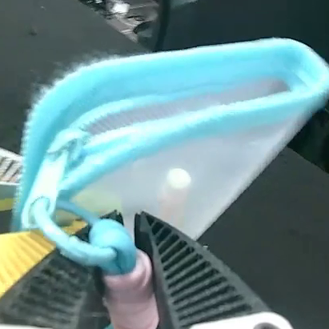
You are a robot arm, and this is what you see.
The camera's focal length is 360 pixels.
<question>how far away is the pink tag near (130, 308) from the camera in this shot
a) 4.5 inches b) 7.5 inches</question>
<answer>a</answer>
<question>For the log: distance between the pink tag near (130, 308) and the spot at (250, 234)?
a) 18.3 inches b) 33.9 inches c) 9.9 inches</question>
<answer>c</answer>
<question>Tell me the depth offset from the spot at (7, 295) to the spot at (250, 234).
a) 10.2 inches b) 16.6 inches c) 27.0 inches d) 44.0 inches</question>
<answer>a</answer>
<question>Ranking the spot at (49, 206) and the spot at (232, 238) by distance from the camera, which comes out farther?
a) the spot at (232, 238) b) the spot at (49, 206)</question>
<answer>a</answer>
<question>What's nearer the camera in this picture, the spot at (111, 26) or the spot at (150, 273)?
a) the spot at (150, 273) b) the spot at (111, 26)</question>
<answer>a</answer>
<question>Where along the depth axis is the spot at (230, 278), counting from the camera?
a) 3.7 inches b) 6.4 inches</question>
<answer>a</answer>
